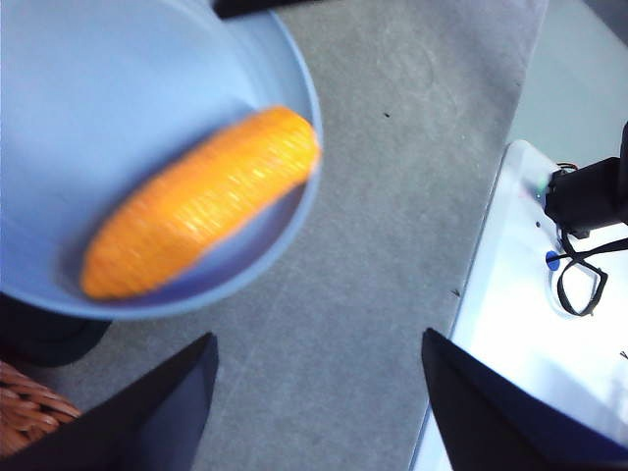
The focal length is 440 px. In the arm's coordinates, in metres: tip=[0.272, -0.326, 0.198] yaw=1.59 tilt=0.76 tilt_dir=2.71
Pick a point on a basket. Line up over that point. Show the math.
Basket: at (33, 411)
Where the gripper would land: (215, 364)
Offset right in the picture ≈ -0.083 m
Offset up in the picture ≈ -0.021 m
Picture right, in the arm's axes = (cos(yaw), sin(yaw)) = (cos(1.59), sin(1.59)) = (-0.019, 1.000)
Picture up, in the arm's axes = (-sin(yaw), cos(yaw)) = (-1.000, -0.019)
Move = offset right × picture right + offset up × picture up = -0.083 × (-0.019, 1.000) + (-0.021) × (-1.000, -0.019) = (0.023, -0.083) m
Target = tip + move = (0.272, -0.326) + (0.023, -0.083) = (0.295, -0.409) m
Distance to move = √(0.023² + (-0.083)²) = 0.086 m
Already lined up (within 0.02 m)? 0.086 ≥ 0.02, so no
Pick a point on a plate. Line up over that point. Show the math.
Plate: at (114, 85)
Where the gripper would land: (215, 364)
Offset right in the picture ≈ -0.073 m
Offset up in the picture ≈ 0.142 m
Picture right, in the arm's axes = (cos(yaw), sin(yaw)) = (cos(1.59), sin(1.59)) = (-0.019, 1.000)
Picture up, in the arm's axes = (-sin(yaw), cos(yaw)) = (-1.000, -0.019)
Move = offset right × picture right + offset up × picture up = -0.073 × (-0.019, 1.000) + 0.142 × (-1.000, -0.019) = (-0.141, -0.076) m
Target = tip + move = (0.272, -0.326) + (-0.141, -0.076) = (0.131, -0.402) m
Distance to move = √((-0.141)² + (-0.076)²) = 0.160 m
Already lined up (within 0.02 m)? 0.160 ≥ 0.02, so no
